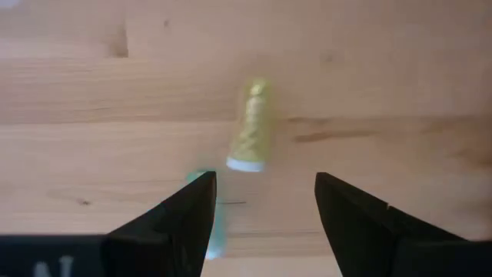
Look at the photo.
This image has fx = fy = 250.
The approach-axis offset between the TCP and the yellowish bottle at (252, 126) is 84 mm.
